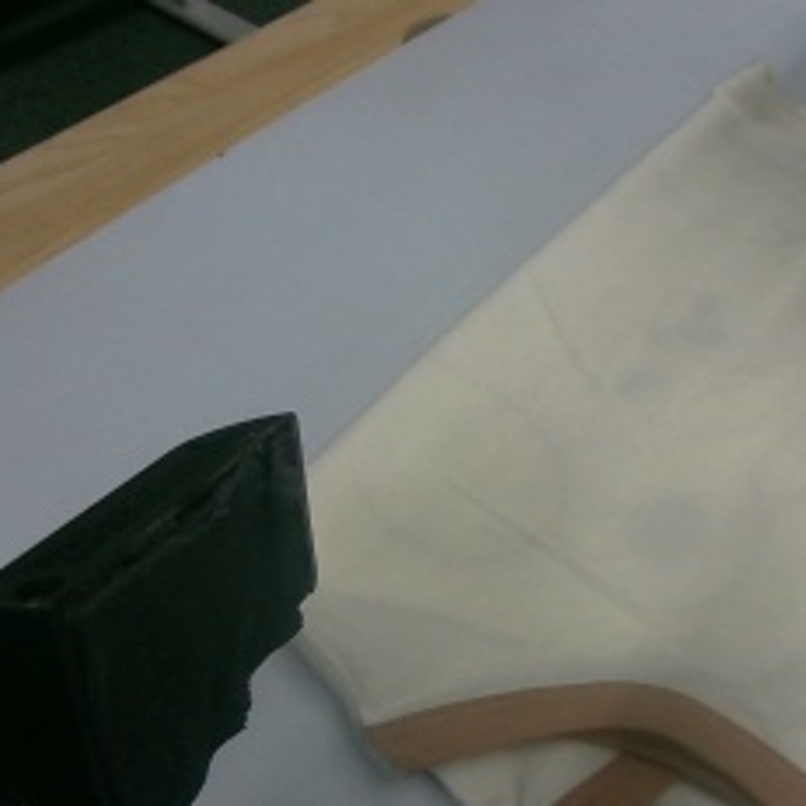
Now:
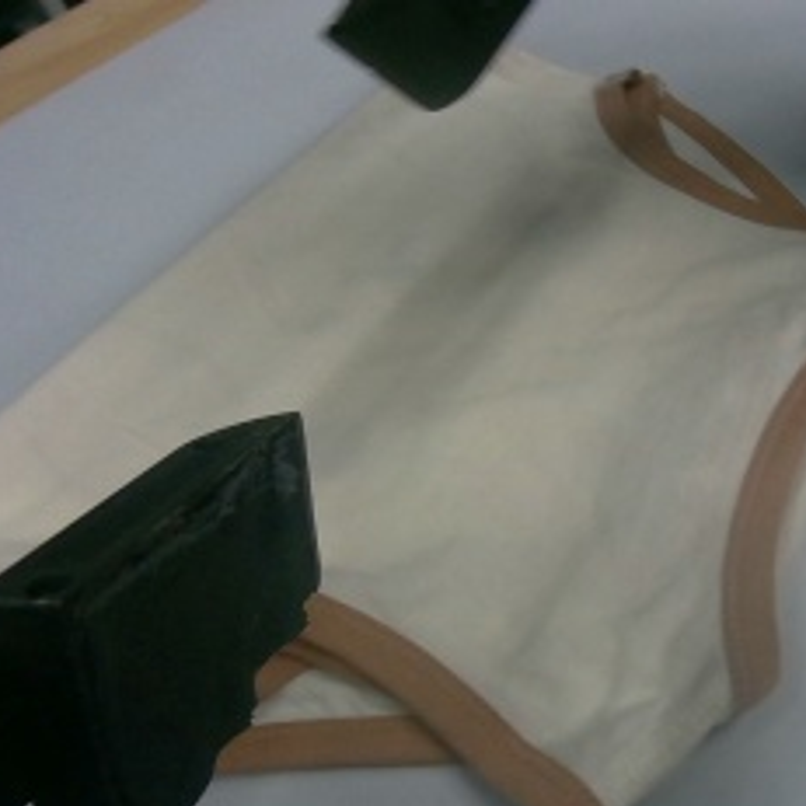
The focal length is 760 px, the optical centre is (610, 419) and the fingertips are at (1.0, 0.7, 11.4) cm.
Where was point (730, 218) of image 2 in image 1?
out of view
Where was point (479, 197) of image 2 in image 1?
[780, 262]
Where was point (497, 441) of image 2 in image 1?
out of view
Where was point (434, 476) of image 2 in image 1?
[786, 576]
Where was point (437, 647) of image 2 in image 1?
out of view
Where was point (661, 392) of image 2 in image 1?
out of view
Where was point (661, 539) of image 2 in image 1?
out of view
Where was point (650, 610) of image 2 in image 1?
out of view
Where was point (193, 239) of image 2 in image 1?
[490, 276]
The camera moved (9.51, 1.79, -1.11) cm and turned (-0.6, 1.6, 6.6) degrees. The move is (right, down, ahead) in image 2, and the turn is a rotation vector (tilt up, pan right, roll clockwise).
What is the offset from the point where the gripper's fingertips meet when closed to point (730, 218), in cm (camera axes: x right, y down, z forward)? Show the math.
In image 1: out of view, so can't triangulate
Depth by eye ≈ 27.6 cm
Right of the camera = (x - centre x) · depth / focal length = (730 - 610) · 27.6 / 760 = 4.4 cm
Down from the camera = (y - centre y) · depth / focal length = (218 - 419) · 27.6 / 760 = -7.3 cm
From the fingertips = (right, down, depth) - fingertips = (4.4, -7.3, 27.6) - (1.0, 0.7, 11.4) = (3.4, -8.0, 16.2) cm
Between the fingers? no
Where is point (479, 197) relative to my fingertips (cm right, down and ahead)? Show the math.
In image 1: (780, 262)
Lens distortion: small
Without the rotation = (780, 262) rotated by (0.6, -1.6, -6.6) degrees = (739, 237)
Disparity in x = 739 - 479 = 260 px
Pixels from centre = 739 - 610 = 129 px
Depth = (focal length · move right - pixels from centre · move ahead) / disparity = (760 · 9.51 - 129 · (-1.11)) / 260 = (7227.6 - (-143.19)) / 260 = 7370.79 / 260 = 28.3 cm
Right of the camera = (x - centre x) · depth / focal length = (479 - 610) · 28.3 / 760 = -4.9 cm
Down from the camera = (y - centre y) · depth / focal length = (197 - 419) · 28.3 / 760 = -8.3 cm
From the fingertips = (right, down, depth) - fingertips = (-4.9, -8.3, 28.3) - (1.0, 0.7, 11.4) = (-5.9, -9.0, 16.9) cm
Between the fingers? no
